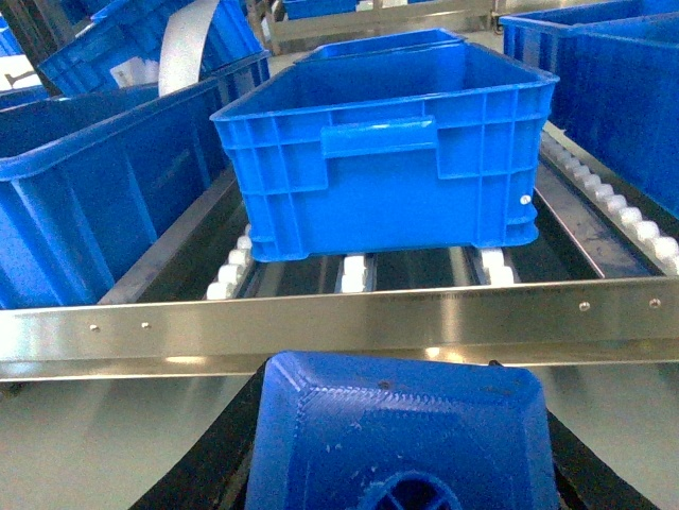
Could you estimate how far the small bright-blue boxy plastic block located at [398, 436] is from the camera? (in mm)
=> The small bright-blue boxy plastic block located at [398, 436] sits about 62 mm away.
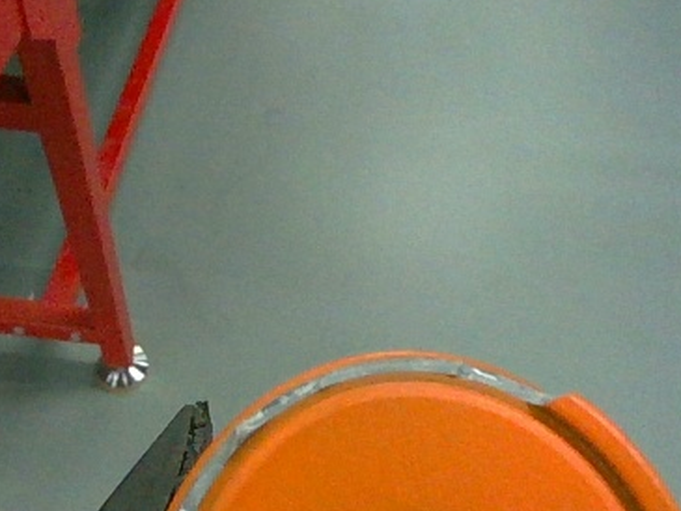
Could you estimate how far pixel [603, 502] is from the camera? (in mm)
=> Pixel [603, 502] sits about 65 mm away.
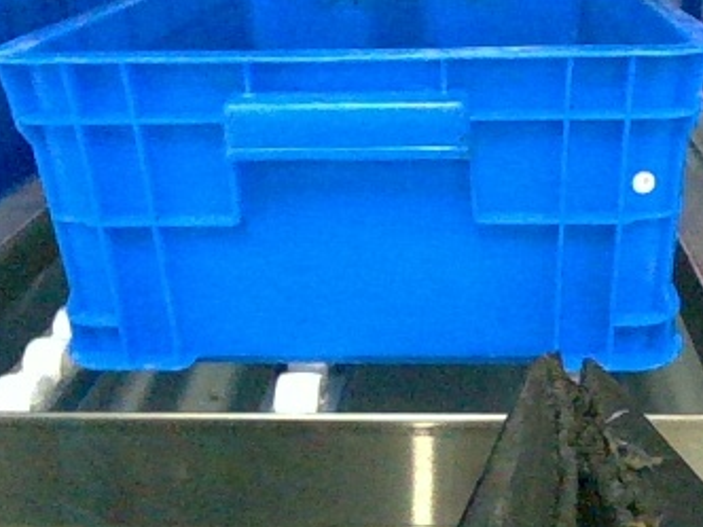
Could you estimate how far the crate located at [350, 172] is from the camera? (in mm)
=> The crate located at [350, 172] sits about 365 mm away.
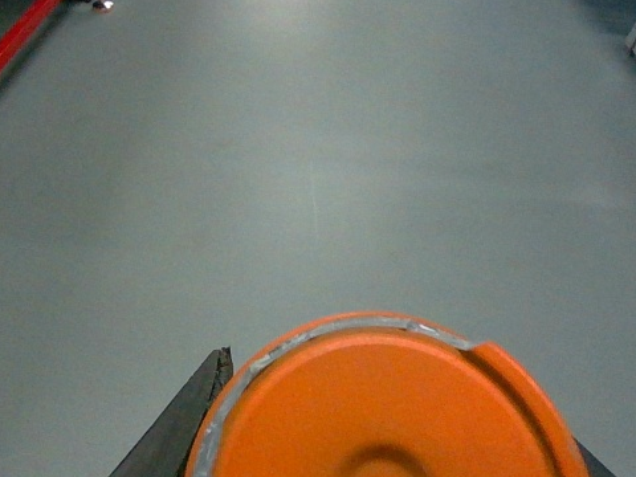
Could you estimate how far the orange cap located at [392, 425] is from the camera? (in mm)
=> The orange cap located at [392, 425] sits about 65 mm away.
